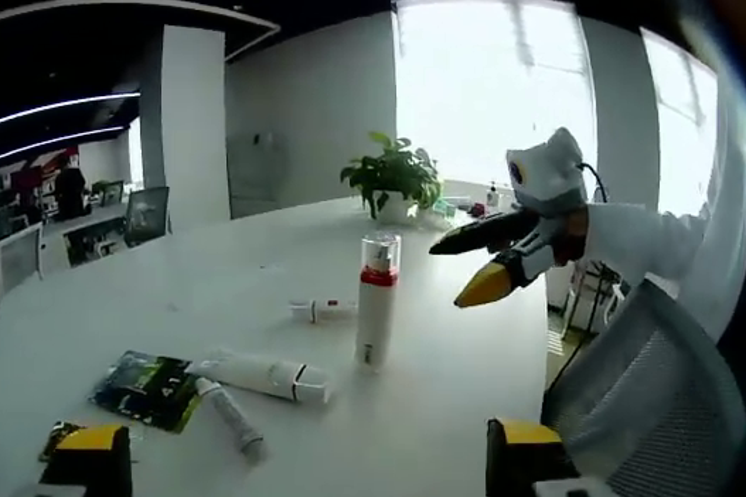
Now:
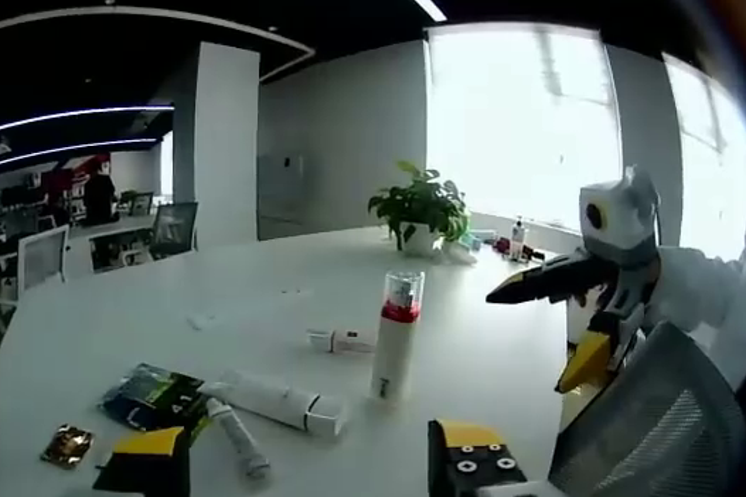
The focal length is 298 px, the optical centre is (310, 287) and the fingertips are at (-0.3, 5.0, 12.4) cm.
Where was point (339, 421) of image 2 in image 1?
[327, 389]
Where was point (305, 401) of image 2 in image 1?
[292, 372]
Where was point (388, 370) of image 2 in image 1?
[371, 335]
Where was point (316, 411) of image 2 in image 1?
[303, 381]
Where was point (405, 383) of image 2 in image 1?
[388, 346]
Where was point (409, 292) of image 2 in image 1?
[387, 256]
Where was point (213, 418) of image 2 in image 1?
[203, 397]
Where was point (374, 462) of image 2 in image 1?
[365, 427]
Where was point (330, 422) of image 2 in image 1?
[319, 390]
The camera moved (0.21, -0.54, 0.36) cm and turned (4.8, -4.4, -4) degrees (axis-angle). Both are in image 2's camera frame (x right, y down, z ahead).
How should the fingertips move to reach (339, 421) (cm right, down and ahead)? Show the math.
Match in image 1: (327, 389)
Lens distortion: small
Corrected for the turn = (327, 389) rotated by (-4.8, 4.4, 4) degrees = (343, 420)
Shift in x = 343 - 339 = 4 px, too small to triangulate
Estimated depth ≈ 29.1 cm
Right of the camera ≈ 3.0 cm
Down from the camera ≈ 14.1 cm
Offset = (right, down, depth) - fingertips = (3.0, 14.1, 29.1) - (-0.3, 5.0, 12.4) = (3.3, 9.1, 16.7) cm
Would the fingertips close on that exact spot? no
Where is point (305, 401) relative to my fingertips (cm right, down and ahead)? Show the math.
Match in image 1: (292, 372)
Lens distortion: small
Corrected for the turn = (292, 372) rotated by (-4.8, 4.4, 4) degrees = (308, 399)
Shift in x = 308 - 305 = 3 px, too small to triangulate
Estimated depth ≈ 30.7 cm
Right of the camera ≈ -0.6 cm
Down from the camera ≈ 12.3 cm
Offset = (right, down, depth) - fingertips = (-0.6, 12.3, 30.7) - (-0.3, 5.0, 12.4) = (-0.3, 7.3, 18.3) cm
Would the fingertips close on that exact spot? no
